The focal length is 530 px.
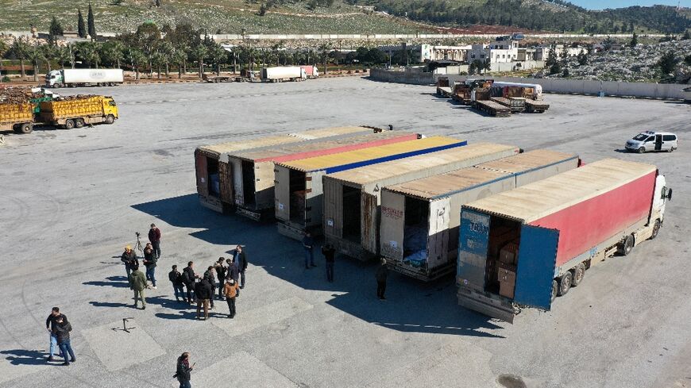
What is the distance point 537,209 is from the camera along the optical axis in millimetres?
14211

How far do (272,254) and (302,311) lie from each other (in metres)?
4.80

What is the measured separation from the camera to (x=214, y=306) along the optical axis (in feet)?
51.4

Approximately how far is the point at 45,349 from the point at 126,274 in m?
4.68

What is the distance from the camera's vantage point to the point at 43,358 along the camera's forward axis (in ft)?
42.6

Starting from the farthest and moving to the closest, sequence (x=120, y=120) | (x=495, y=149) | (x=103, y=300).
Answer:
(x=120, y=120)
(x=495, y=149)
(x=103, y=300)

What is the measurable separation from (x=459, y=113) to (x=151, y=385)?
167ft

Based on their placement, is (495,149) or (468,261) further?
(495,149)

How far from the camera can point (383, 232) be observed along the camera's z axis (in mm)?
17203

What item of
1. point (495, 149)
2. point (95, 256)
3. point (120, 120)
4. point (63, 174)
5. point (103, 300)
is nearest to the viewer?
point (103, 300)

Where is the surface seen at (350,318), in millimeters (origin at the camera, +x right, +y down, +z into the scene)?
(147, 3550, 14992)

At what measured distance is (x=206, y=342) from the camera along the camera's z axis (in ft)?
45.0

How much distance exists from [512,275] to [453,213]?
3.32 meters

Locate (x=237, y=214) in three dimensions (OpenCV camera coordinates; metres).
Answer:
(-4.94, 0.95, 24.17)

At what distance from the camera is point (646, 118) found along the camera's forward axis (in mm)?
54375

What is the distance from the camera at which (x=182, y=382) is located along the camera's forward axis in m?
11.0

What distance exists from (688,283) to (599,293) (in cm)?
339

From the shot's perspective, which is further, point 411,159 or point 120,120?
point 120,120

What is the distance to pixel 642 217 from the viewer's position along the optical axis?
19.5 meters

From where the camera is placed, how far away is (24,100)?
46219 mm

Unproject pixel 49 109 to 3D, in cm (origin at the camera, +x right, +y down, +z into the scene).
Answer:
(-2451, -697, 4362)

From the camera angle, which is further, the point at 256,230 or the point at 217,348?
the point at 256,230

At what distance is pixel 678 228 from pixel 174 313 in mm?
20524
